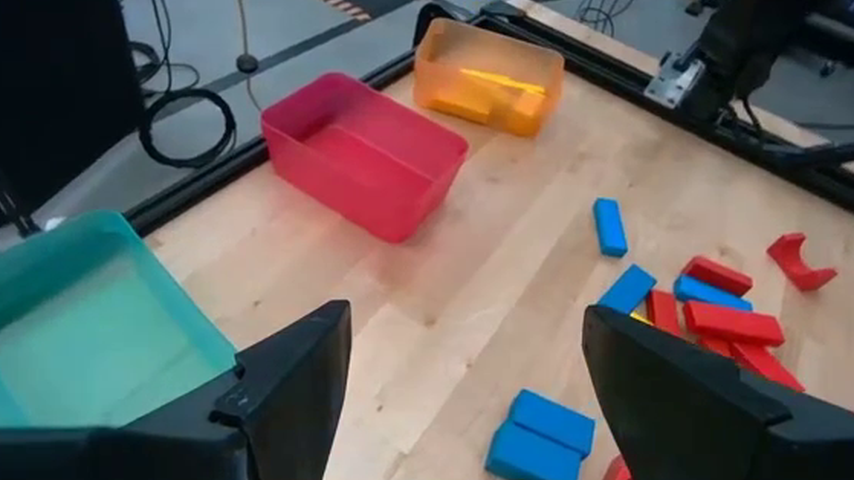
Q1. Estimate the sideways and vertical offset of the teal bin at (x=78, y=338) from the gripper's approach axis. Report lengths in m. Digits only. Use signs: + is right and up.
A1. [-0.271, -0.139]

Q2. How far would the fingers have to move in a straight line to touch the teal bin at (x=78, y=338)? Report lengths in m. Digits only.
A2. 0.381

